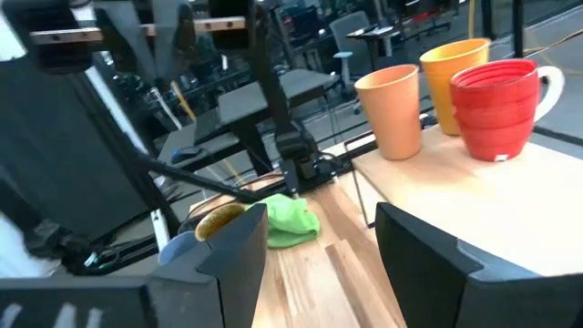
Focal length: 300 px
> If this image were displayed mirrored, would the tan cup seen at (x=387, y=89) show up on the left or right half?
Left.
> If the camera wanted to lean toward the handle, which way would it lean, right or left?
Right.
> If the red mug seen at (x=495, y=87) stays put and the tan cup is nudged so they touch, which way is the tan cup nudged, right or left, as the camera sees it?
Right.
